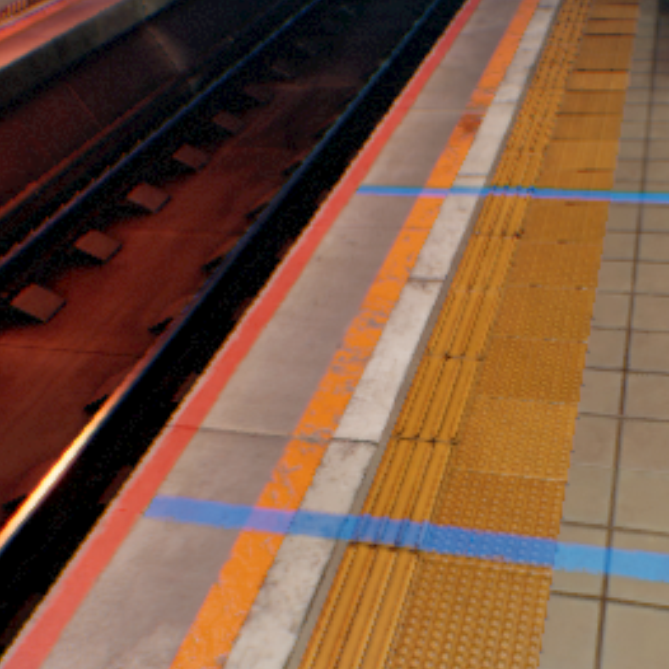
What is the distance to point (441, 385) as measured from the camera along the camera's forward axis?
3894mm

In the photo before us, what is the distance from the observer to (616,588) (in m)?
2.77

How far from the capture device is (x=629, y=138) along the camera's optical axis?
595cm

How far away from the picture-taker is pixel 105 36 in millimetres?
10962

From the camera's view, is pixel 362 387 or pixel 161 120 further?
pixel 161 120

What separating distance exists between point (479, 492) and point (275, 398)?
1.21 meters

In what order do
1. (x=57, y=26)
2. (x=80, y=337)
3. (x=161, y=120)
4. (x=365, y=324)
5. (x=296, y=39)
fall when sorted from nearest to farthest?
(x=365, y=324) → (x=80, y=337) → (x=57, y=26) → (x=161, y=120) → (x=296, y=39)

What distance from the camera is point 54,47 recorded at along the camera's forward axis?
1011 centimetres

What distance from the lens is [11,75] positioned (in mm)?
9499

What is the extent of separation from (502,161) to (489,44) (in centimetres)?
280

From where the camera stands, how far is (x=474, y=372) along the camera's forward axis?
12.8 feet

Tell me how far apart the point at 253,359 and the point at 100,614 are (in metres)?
1.61

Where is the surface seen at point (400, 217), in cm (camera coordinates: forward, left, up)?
(544, -47, 74)

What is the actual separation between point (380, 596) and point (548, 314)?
197cm

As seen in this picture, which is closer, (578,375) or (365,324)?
(578,375)

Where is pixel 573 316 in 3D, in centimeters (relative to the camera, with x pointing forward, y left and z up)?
(420, -128, 8)

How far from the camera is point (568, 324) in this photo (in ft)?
13.6

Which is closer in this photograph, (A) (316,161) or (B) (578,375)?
(B) (578,375)

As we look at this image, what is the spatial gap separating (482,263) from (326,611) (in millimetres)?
2521

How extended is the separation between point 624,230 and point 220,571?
3193 millimetres

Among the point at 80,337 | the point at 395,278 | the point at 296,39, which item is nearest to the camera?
the point at 395,278

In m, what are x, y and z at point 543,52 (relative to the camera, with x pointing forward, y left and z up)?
(7.76, -2.00, 2.60)

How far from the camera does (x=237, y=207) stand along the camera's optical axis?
29.0ft
